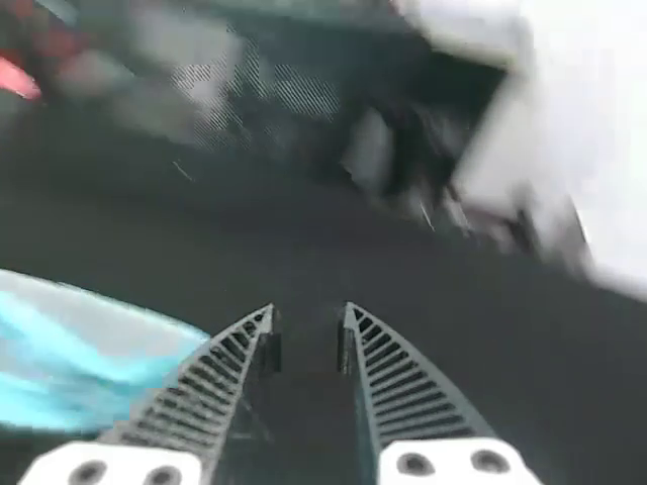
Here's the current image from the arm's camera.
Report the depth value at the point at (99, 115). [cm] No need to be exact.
56 centimeters
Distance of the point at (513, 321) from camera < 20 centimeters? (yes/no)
No
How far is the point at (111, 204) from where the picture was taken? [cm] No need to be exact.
44 centimeters
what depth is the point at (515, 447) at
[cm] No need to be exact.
32 centimeters
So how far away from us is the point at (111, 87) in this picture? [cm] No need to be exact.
57 centimeters
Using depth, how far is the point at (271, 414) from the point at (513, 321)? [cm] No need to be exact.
23 centimeters
